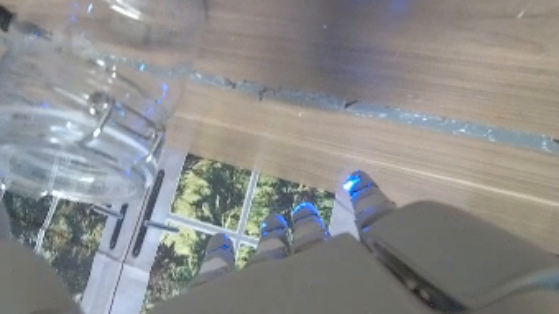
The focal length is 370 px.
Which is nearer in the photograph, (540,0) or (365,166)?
(540,0)

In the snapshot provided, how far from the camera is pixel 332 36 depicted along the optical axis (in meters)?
0.180

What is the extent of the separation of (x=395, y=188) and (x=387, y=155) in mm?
92

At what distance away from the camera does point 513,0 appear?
0.443 feet

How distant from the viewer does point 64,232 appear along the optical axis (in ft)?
1.833

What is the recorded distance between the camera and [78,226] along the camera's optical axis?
1.830ft

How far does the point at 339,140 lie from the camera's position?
306mm

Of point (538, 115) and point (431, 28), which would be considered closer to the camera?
point (431, 28)

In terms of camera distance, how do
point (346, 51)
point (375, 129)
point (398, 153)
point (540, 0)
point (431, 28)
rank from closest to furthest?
point (540, 0), point (431, 28), point (346, 51), point (375, 129), point (398, 153)

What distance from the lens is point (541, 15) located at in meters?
0.138

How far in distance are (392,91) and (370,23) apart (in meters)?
0.056

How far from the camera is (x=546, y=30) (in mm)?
143

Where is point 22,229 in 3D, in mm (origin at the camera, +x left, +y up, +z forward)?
(439, -113, 577)

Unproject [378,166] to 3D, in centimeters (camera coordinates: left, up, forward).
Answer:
(-8.5, -0.9, 33.7)

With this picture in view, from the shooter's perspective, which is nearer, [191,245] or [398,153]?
[398,153]

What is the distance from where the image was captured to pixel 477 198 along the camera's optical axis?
334 mm

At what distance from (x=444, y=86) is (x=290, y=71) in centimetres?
8.2

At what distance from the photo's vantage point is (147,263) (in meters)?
0.518

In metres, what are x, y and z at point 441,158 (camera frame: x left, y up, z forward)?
(-0.113, -0.002, 0.278)

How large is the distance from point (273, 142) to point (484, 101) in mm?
203

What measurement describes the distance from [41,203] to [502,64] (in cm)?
65.8

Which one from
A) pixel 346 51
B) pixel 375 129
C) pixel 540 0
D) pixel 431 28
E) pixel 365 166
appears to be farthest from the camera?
pixel 365 166

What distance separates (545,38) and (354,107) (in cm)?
10.7
